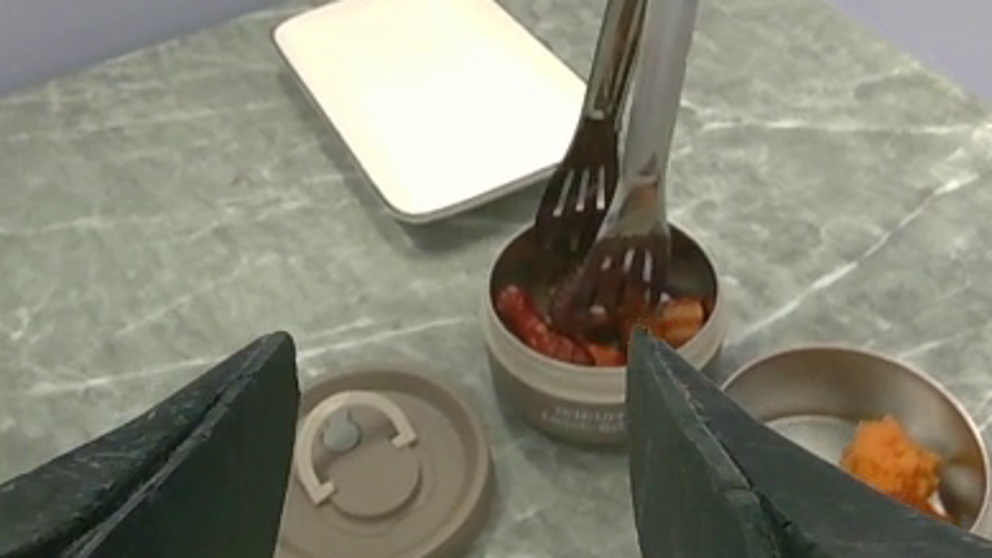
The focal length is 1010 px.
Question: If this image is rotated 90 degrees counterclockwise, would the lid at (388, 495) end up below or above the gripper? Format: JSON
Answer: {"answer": "below"}

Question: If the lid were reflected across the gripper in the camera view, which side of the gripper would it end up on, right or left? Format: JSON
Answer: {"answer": "right"}

